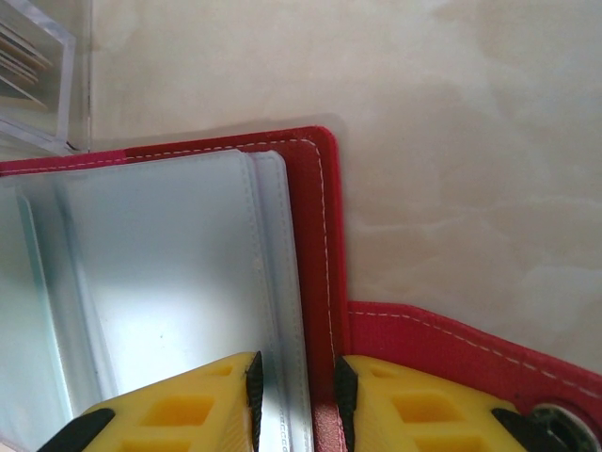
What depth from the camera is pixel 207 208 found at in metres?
0.088

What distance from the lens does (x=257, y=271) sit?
87mm

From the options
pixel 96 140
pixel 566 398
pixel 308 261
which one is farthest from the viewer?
pixel 96 140

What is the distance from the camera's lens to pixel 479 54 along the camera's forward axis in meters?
0.071

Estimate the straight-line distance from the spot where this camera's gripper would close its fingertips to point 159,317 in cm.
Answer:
4.1

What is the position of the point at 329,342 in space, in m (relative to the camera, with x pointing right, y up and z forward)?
(0.007, -0.027, 0.087)

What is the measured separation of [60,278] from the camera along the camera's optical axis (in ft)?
0.348

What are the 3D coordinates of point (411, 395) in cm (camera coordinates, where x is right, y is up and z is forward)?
(2.1, -3.2, 7.0)

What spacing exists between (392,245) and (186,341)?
5.9 centimetres

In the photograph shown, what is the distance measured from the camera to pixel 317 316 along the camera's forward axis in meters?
0.087

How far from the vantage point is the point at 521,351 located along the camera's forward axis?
7.1 cm

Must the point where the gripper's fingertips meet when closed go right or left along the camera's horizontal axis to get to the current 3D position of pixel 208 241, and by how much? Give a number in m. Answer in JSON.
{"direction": "left", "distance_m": 0.023}

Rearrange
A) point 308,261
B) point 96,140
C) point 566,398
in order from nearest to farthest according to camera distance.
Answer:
point 566,398, point 308,261, point 96,140

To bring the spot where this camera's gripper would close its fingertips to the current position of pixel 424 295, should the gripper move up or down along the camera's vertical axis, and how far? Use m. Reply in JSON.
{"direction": "up", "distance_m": 0.021}

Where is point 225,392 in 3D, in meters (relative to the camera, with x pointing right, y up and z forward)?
(-0.014, -0.031, 0.070)

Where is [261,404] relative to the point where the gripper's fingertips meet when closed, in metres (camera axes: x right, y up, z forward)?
(-0.011, -0.009, 0.000)

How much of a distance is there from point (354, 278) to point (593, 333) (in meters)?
0.049

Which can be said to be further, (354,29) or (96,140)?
(96,140)

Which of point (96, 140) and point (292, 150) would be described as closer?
point (292, 150)

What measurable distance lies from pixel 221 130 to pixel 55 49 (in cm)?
5.0

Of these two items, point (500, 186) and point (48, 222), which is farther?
point (48, 222)

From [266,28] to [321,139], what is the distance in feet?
0.095

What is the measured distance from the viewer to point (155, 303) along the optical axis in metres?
0.098

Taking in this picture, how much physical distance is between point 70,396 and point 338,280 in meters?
0.096

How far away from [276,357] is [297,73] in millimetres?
67

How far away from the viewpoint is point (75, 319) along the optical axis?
0.355ft

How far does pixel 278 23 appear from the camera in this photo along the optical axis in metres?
0.083
